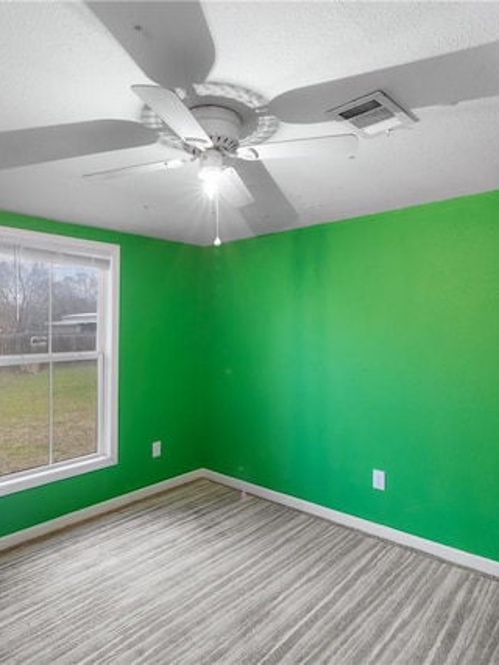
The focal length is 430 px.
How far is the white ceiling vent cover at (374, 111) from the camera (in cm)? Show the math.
Edge pixels: (330, 112), (418, 120)
Real size: about 33.2 cm
Apparent size = sqrt((418 - 330)^2 + (120 - 112)^2) = 88 px
Depth = focal length * real size / apparent size = 430 * 33.2 / 88 = 162.2 cm
